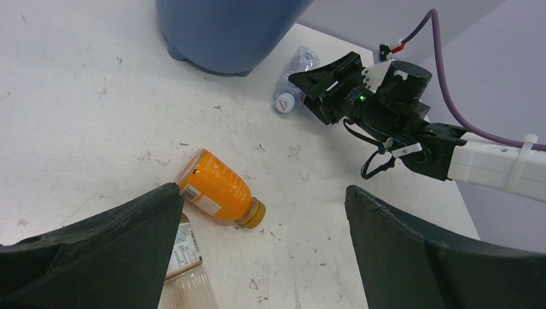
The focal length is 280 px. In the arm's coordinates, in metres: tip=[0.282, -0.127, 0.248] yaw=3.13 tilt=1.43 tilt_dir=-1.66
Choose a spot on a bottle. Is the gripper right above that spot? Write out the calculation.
Bottle: pixel (213, 187)
Going straight down, the gripper lands at: (167, 257)
Offset right in the image ≈ 0.026 m
Offset up in the image ≈ 0.073 m
Image right, in the arm's axes = (cos(yaw), sin(yaw)) = (cos(3.13), sin(3.13)) = (-1.000, 0.012)
Image up, in the arm's axes = (-sin(yaw), cos(yaw)) = (-0.012, -1.000)
Move = offset right × image right + offset up × image up = 0.026 × (-1.000, 0.012) + 0.073 × (-0.012, -1.000) = (-0.027, -0.073) m
Target = tip + move = (0.282, -0.127) + (-0.027, -0.073) = (0.255, -0.200) m
Length of the move = √((-0.027)² + (-0.073)²) = 0.078 m
Lined up (within 0.02 m)? 0.078 ≥ 0.02, so no
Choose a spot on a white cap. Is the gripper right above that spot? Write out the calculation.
White cap: pixel (285, 102)
Going straight down, the gripper lands at: (167, 257)
Offset right in the image ≈ 0.143 m
Offset up in the image ≈ 0.270 m
Image right, in the arm's axes = (cos(yaw), sin(yaw)) = (cos(3.13), sin(3.13)) = (-1.000, 0.012)
Image up, in the arm's axes = (-sin(yaw), cos(yaw)) = (-0.012, -1.000)
Move = offset right × image right + offset up × image up = 0.143 × (-1.000, 0.012) + 0.270 × (-0.012, -1.000) = (-0.146, -0.268) m
Target = tip + move = (0.282, -0.127) + (-0.146, -0.268) = (0.136, -0.395) m
Length of the move = √((-0.146)² + (-0.268)²) = 0.305 m
Lined up (within 0.02 m)? 0.305 ≥ 0.02, so no
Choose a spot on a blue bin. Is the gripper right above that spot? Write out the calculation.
Blue bin: pixel (224, 33)
Going straight down, the gripper lands at: (167, 257)
Offset right in the image ≈ -0.001 m
Offset up in the image ≈ 0.277 m
Image right, in the arm's axes = (cos(yaw), sin(yaw)) = (cos(3.13), sin(3.13)) = (-1.000, 0.012)
Image up, in the arm's axes = (-sin(yaw), cos(yaw)) = (-0.012, -1.000)
Move = offset right × image right + offset up × image up = -0.001 × (-1.000, 0.012) + 0.277 × (-0.012, -1.000) = (-0.002, -0.277) m
Target = tip + move = (0.282, -0.127) + (-0.002, -0.277) = (0.280, -0.404) m
Length of the move = √((-0.002)² + (-0.277)²) = 0.277 m
Lined up (within 0.02 m)? 0.277 ≥ 0.02, so no
